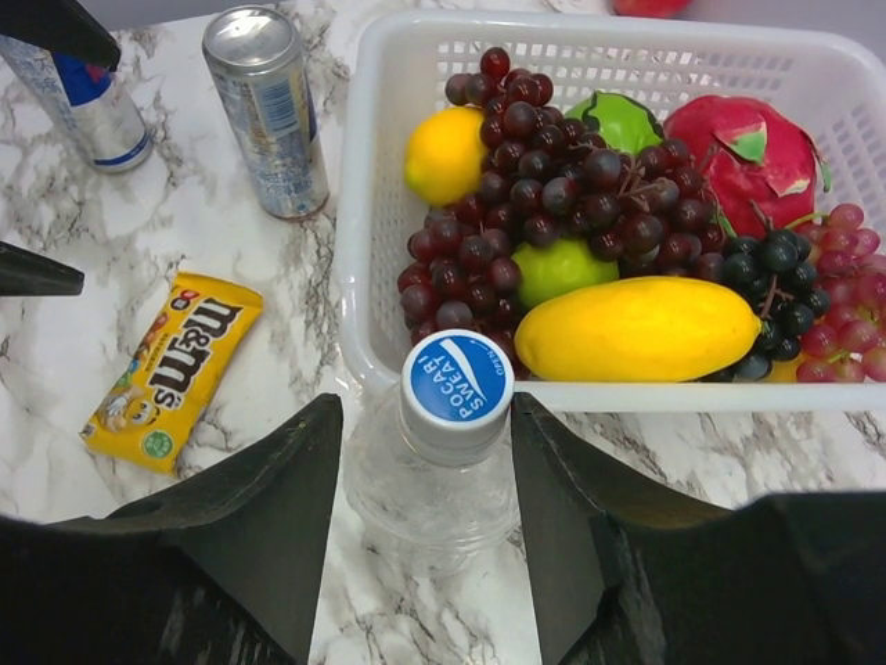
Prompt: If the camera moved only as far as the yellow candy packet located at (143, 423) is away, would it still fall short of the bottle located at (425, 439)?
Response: no

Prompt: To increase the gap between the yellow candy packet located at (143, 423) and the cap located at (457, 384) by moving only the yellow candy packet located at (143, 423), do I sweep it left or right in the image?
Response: left

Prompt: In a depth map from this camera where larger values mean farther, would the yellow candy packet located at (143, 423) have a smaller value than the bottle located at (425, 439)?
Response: no

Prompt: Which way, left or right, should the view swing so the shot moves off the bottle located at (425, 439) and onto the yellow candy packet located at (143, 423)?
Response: left

